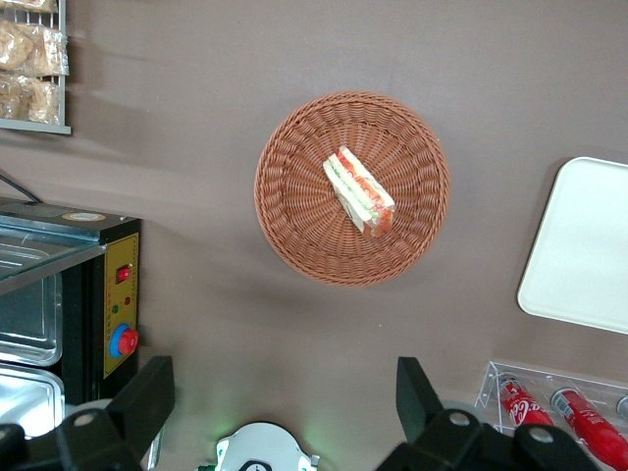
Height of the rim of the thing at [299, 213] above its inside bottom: 1.7 in
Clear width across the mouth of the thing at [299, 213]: 10.9 in
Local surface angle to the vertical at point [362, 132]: 88°
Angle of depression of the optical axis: 77°
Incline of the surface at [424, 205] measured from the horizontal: 52°
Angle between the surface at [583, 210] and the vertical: 90°
